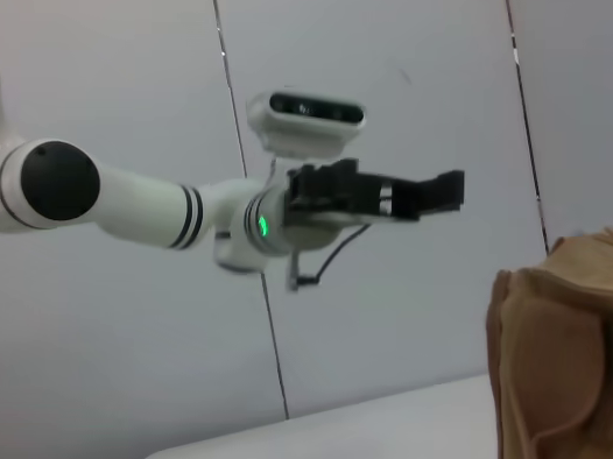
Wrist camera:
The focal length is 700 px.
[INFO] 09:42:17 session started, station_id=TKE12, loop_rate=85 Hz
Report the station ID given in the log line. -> TKE12
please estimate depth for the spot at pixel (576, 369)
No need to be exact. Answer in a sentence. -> That's 332 millimeters.
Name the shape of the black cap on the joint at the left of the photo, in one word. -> round
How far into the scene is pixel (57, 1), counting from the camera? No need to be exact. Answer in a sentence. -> I'd say 874 millimeters.
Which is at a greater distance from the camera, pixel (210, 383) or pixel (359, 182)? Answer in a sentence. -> I'd go with pixel (210, 383).
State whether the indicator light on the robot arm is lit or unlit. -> lit
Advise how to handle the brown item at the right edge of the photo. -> Grip it gently by an upper edge, since it looks soft and could fold or shift.
